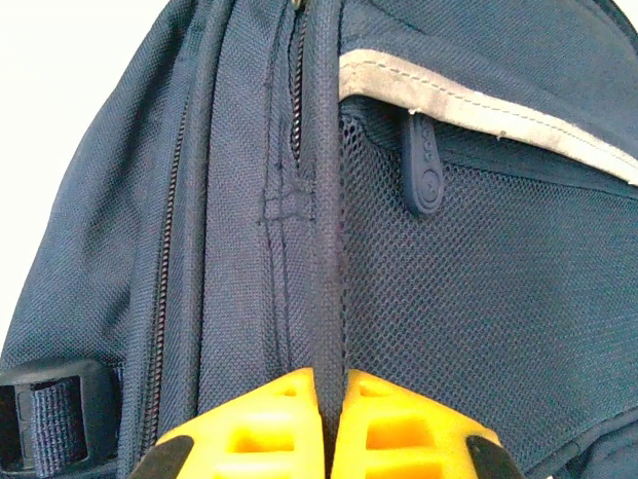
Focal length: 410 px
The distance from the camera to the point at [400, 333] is 10.3 cm.
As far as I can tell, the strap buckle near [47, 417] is 11.5 cm from the camera.
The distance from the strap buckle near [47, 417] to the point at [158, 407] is 3.5 cm.
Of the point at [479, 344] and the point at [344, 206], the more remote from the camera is the point at [479, 344].
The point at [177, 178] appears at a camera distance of 11.6 cm.
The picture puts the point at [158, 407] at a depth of 11.0 cm.
